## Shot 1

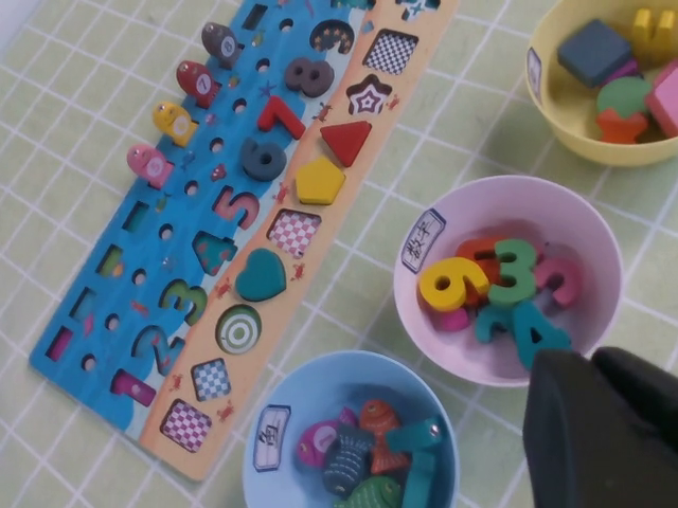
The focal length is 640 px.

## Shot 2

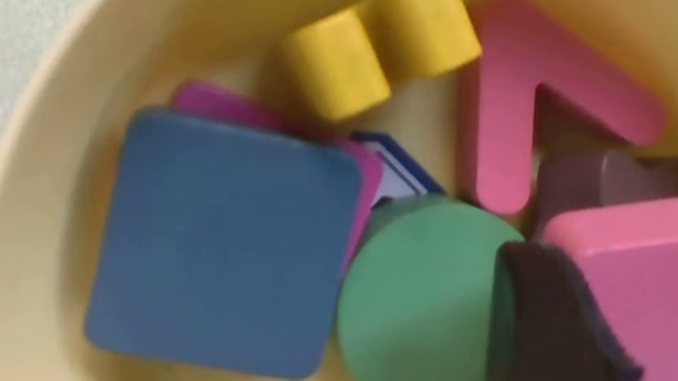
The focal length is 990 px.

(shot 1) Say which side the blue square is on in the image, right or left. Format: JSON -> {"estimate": "right"}
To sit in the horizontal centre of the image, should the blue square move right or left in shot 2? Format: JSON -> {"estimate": "right"}
